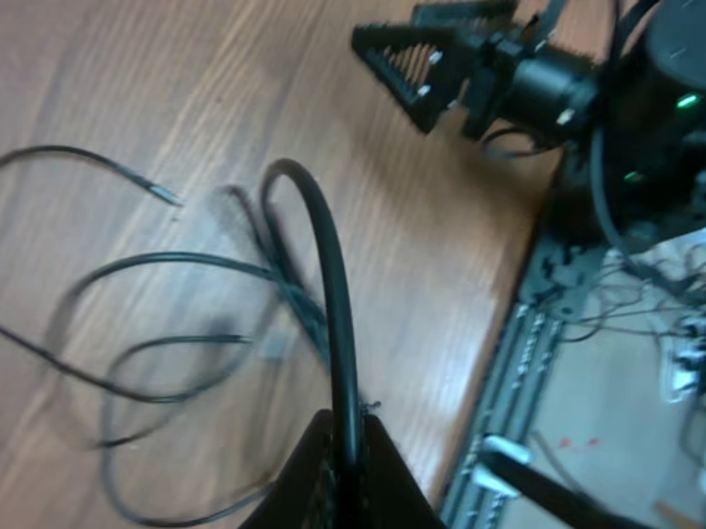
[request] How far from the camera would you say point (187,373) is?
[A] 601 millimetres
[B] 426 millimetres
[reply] [B] 426 millimetres
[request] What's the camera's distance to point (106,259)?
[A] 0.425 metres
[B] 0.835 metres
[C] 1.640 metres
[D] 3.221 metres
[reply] [A] 0.425 metres
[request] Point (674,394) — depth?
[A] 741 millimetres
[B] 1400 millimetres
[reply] [B] 1400 millimetres
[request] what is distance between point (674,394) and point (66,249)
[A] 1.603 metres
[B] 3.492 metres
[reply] [A] 1.603 metres
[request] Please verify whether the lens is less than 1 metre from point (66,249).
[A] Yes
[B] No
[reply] [A] Yes
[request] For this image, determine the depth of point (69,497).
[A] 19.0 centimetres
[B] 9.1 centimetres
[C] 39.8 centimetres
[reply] [C] 39.8 centimetres
